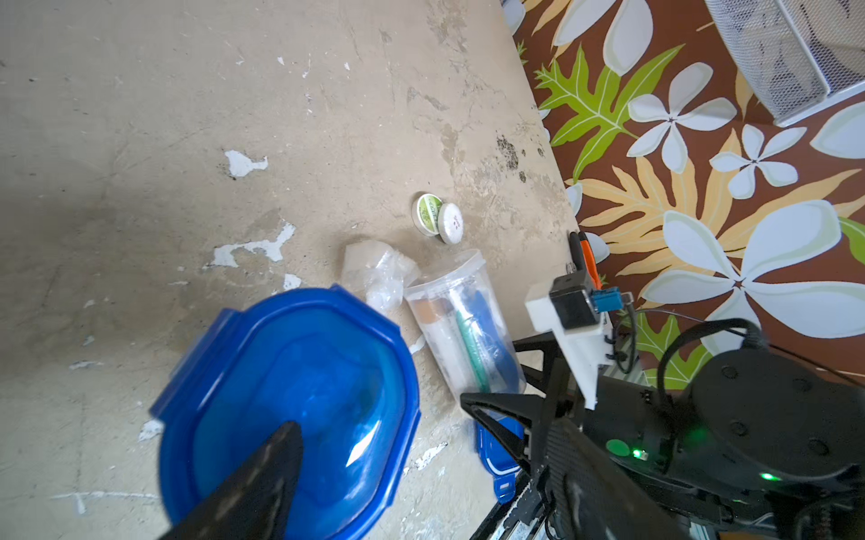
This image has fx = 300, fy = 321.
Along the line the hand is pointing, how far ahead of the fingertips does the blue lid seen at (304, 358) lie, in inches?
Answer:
0.7
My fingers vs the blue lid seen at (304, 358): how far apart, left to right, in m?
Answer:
0.044 left
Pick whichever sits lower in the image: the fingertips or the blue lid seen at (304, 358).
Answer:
the fingertips
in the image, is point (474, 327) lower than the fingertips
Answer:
no
